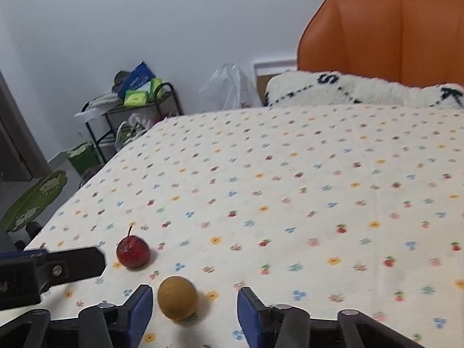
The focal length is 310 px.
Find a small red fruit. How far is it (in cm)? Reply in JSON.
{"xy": [133, 252], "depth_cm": 22.9}
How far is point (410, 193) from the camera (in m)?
0.21
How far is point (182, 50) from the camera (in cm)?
158.6
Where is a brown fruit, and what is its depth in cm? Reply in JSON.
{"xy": [176, 293], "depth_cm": 17.8}
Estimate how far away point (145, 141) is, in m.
0.43
